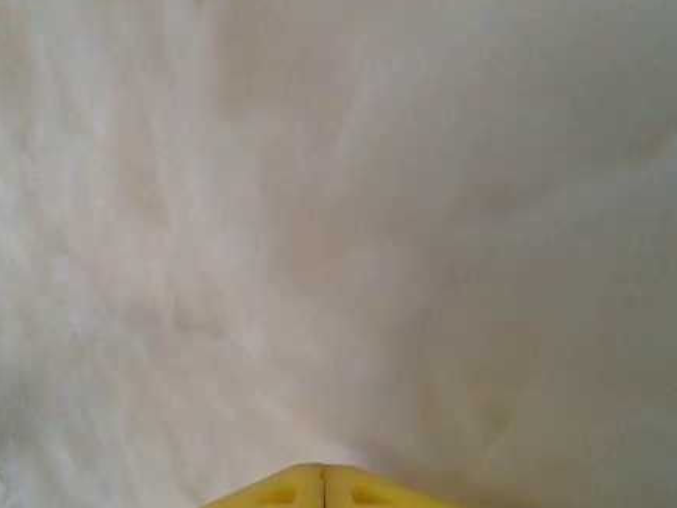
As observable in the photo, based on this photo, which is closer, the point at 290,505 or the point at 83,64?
the point at 290,505

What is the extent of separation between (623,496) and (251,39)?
0.08m

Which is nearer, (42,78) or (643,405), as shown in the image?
(643,405)

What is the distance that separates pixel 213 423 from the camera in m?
0.13

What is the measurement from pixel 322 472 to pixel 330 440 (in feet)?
0.06

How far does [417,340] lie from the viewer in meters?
0.09

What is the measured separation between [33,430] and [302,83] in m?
0.19

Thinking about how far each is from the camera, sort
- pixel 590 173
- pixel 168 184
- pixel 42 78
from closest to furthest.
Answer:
pixel 590 173, pixel 168 184, pixel 42 78

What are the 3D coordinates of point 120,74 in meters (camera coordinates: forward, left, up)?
(0.126, 0.045, 0.037)

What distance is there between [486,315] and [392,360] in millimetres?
18

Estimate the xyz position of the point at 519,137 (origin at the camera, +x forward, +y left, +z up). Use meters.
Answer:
(0.070, -0.020, 0.013)

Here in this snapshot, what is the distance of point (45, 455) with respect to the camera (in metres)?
0.22

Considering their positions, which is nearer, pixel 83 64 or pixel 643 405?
pixel 643 405

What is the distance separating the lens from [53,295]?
0.583 feet

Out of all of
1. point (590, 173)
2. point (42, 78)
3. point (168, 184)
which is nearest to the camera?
point (590, 173)

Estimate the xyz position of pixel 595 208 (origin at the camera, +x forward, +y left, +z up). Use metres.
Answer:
(0.065, -0.027, 0.005)

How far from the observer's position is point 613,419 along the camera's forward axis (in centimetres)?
6.9

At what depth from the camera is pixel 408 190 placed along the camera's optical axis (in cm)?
8.2

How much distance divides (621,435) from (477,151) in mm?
36

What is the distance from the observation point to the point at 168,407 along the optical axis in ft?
0.46

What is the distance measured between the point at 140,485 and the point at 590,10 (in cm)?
15.4

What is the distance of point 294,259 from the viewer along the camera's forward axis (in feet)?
0.33

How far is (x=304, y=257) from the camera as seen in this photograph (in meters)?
0.10
